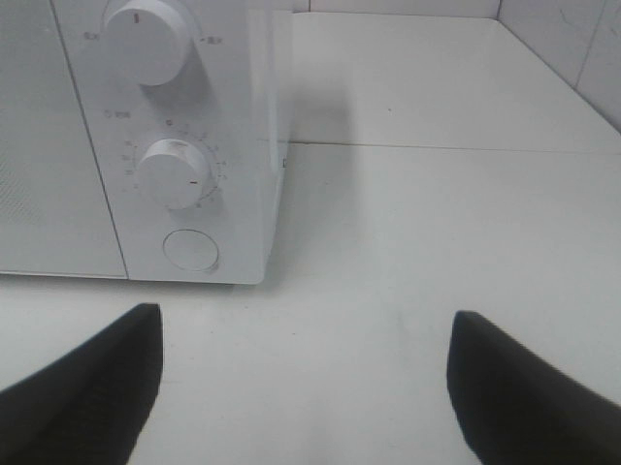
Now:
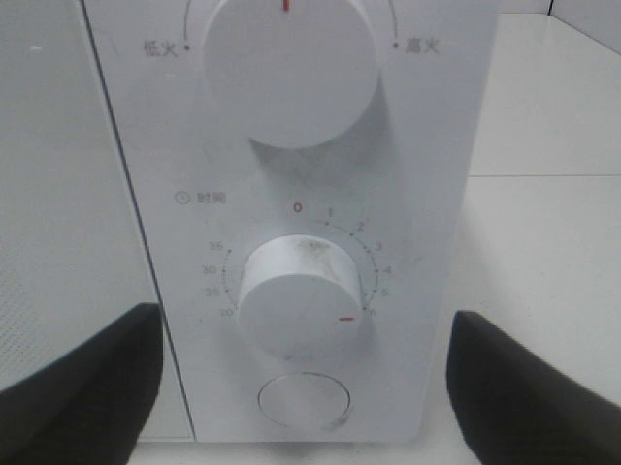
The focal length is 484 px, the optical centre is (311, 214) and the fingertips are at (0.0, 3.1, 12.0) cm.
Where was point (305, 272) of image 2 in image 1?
[168, 153]
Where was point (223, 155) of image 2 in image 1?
[126, 91]
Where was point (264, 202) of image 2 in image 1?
[150, 119]
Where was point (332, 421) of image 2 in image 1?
[210, 266]
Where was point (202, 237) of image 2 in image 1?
[120, 138]
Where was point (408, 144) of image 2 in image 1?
[219, 90]
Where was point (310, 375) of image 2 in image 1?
[191, 231]
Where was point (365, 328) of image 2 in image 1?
[217, 201]
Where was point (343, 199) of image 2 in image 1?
[193, 119]
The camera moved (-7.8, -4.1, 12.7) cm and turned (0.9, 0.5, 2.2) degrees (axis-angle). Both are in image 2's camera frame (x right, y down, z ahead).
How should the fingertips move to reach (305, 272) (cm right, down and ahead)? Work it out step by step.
Same point in image 1: (168, 153)
Lens distortion: small
Corrected for the turn = (168, 153) rotated by (-0.9, -0.5, -2.2) degrees = (162, 166)
Parallax in x = 162 - 305 = -143 px
Pixels from centre = 162 - 311 = -149 px
Depth = (focal length * move right - pixels from centre * move ahead) / parallax = (484 * (-7.8) - (-149) * 12.7) / (-143) = (-3775.2 - (-1892.3)) / (-143) = -1882.9 / (-143) = 13.2 cm
Right of the camera = (x - centre x) * depth / focal length = (305 - 311) * 13.2 / 484 = -0.2 cm
Down from the camera = (y - centre y) * depth / focal length = (272 - 214) * 13.2 / 484 = 1.6 cm
From the fingertips = (right, down, depth) - fingertips = (-0.2, 1.6, 13.2) - (0.0, 3.1, 12.0) = (-0.2, -1.5, 1.2) cm
Is that point where the fingertips would close? no
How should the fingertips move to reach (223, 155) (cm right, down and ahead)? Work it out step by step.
Same point in image 1: (126, 91)
Lens distortion: small
Corrected for the turn = (126, 91) rotated by (-0.9, -0.5, -2.2) degrees = (117, 106)
Parallax in x = 117 - 223 = -106 px
Pixels from centre = 117 - 311 = -194 px
Depth = (focal length * move right - pixels from centre * move ahead) / parallax = (484 * (-7.8) - (-194) * 12.7) / (-106) = (-3775.2 - (-2463.8)) / (-106) = -1311.4 / (-106) = 12.4 cm
Right of the camera = (x - centre x) * depth / focal length = (223 - 311) * 12.4 / 484 = -2.3 cm
Down from the camera = (y - centre y) * depth / focal length = (155 - 214) * 12.4 / 484 = -1.5 cm
From the fingertips = (right, down, depth) - fingertips = (-2.3, -1.5, 12.4) - (0.0, 3.1, 12.0) = (-2.3, -4.6, 0.4) cm
Is that point where the fingertips would close? no
